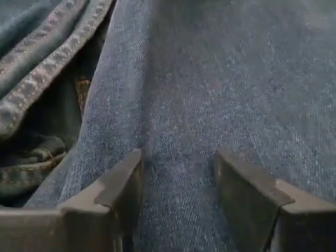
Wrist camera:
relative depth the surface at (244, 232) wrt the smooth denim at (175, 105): -4.5 cm
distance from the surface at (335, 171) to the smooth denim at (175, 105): 8.4 cm
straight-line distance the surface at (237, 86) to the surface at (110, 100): 7.3 cm
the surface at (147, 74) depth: 12.8 cm
